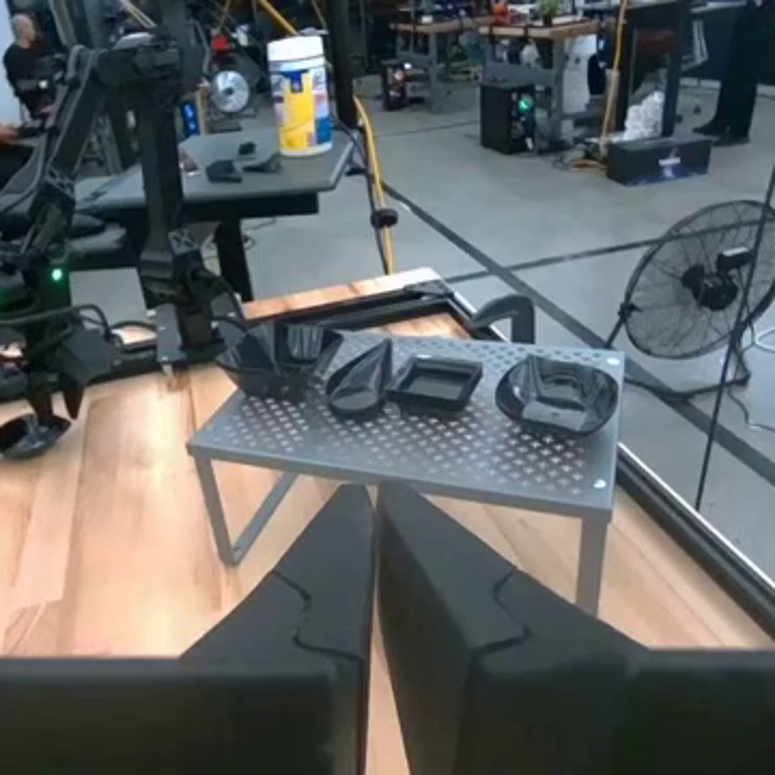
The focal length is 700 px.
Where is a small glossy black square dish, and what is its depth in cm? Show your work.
Position in the image: (431, 388)
Edge pixels: (392, 381), (473, 390)
Size in the image = sqrt((473 - 392)^2 + (390 - 381)^2) = 81 px
True size ≈ 6.5 cm
Distance = focal length * true size / size in the image = 700 * 6.5 / 81 = 56.2 cm
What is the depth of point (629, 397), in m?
2.22
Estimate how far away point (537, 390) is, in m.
0.52
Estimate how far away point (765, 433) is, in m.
2.01
